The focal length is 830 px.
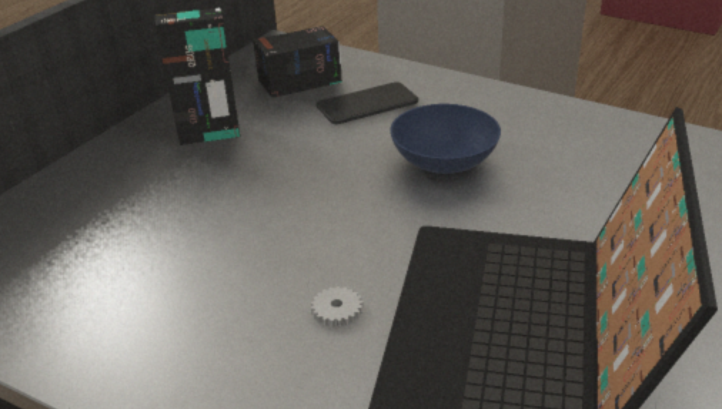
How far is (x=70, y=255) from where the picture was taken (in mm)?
1009

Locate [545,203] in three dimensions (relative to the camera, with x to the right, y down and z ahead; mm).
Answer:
(237, -2, 1059)

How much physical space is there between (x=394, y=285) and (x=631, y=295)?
10.76 inches

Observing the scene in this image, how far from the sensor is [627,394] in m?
0.691

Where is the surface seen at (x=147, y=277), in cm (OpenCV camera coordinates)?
(-24.4, 8.4, 96.9)

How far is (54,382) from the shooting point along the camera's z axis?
0.838m

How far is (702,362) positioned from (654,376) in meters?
0.198

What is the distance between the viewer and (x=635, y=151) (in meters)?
1.153

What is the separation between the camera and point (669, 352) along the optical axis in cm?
63.8

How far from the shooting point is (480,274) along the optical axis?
92.8 centimetres

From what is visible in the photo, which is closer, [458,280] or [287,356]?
[287,356]

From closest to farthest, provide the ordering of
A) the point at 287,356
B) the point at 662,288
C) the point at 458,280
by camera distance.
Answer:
the point at 662,288
the point at 287,356
the point at 458,280

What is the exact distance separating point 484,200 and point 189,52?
441 millimetres

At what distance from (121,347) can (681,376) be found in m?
0.570

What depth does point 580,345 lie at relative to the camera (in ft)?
2.712

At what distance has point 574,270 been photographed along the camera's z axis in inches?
36.43

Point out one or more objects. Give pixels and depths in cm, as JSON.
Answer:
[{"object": "laptop", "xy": [550, 321], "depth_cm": 85.8}, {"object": "box", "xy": [199, 74], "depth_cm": 116.1}, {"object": "phone", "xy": [367, 103], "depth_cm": 128.2}]
